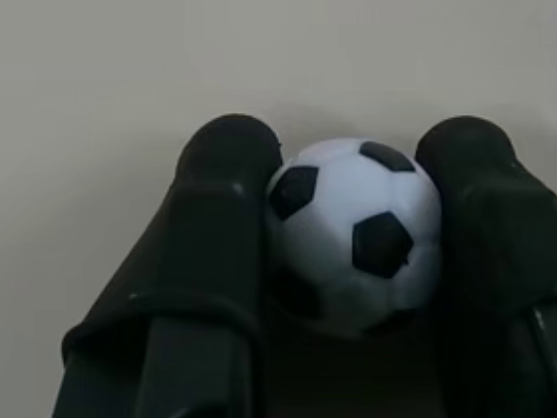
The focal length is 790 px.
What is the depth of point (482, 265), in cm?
6.8
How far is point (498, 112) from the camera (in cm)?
11.3
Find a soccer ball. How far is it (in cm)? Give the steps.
Pixel: (355, 233)
Endpoints: (354, 140), (354, 337)
Span in pixels = 337 − 140 = 197 px
Physical span ≈ 2.0 cm
Distance = focal length × physical span / span in pixels = 790 × 2.0 / 197 = 8.0 cm
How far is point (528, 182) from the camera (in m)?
0.08
